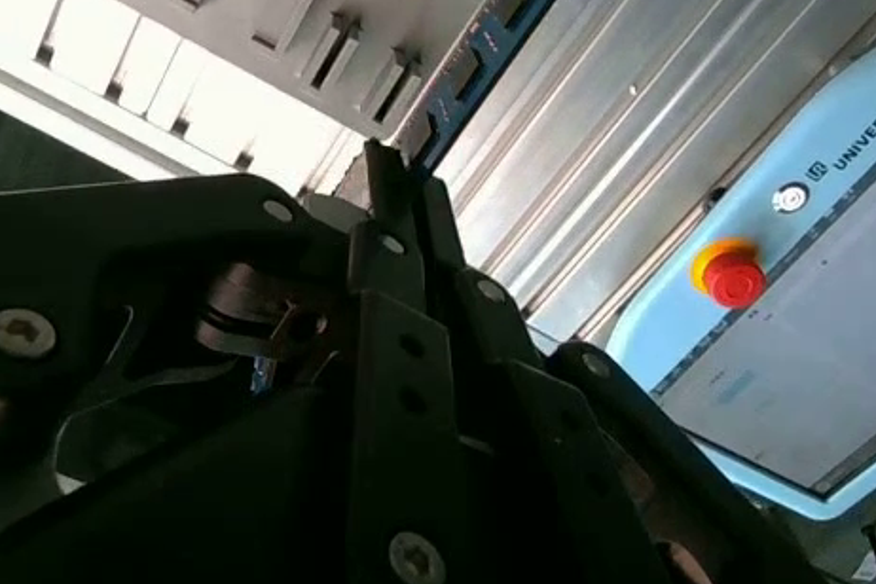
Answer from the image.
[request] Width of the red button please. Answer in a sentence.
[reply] The red button has a width of 1.1 inches.
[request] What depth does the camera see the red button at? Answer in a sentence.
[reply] The distance between the lens and the red button is 15.4 inches.
